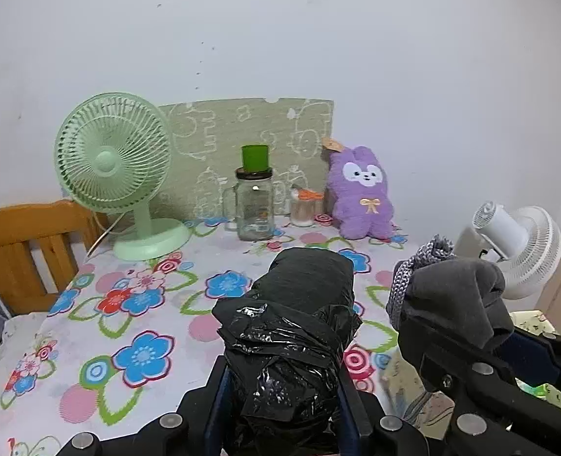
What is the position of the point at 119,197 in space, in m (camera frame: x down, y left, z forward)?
(-0.063, 0.268, 0.457)

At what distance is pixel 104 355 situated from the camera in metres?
0.312

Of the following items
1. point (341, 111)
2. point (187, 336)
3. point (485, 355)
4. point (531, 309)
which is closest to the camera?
point (485, 355)

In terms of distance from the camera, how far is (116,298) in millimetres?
425

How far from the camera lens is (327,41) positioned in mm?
582

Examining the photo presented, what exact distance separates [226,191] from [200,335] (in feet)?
1.344

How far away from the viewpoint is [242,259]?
531mm

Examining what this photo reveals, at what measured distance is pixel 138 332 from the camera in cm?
35.8

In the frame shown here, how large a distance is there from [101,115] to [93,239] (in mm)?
377

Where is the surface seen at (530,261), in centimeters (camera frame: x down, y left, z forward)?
(4.6, -63.2, 56.4)

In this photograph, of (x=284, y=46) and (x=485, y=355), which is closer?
(x=485, y=355)

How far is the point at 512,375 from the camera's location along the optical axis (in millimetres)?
60

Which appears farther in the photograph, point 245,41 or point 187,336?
point 245,41

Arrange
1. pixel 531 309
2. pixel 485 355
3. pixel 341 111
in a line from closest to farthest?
pixel 485 355 → pixel 341 111 → pixel 531 309

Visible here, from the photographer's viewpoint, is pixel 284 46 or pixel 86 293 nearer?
pixel 86 293

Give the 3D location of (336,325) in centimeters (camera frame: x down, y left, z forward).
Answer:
(3.6, -2.1, 10.6)

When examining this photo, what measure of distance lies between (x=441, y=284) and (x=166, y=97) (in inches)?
26.15

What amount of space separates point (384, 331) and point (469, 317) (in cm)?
30.1

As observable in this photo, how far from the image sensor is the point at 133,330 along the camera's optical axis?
1.180ft

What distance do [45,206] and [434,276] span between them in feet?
2.721

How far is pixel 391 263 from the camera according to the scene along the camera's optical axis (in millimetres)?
524

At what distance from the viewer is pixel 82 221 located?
2.054 feet

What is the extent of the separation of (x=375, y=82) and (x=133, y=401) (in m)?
0.753
